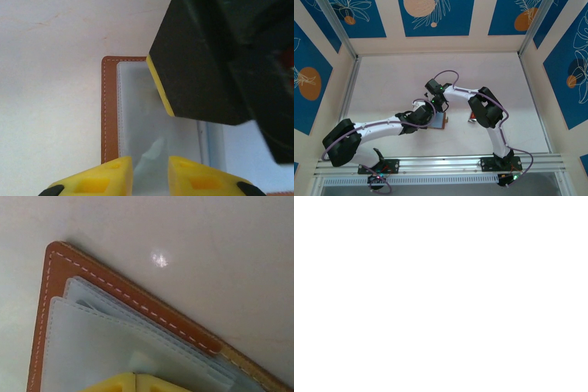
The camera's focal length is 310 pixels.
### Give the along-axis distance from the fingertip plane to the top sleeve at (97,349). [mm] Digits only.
10

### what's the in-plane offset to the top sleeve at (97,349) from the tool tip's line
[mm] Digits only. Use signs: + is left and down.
[14, -6]

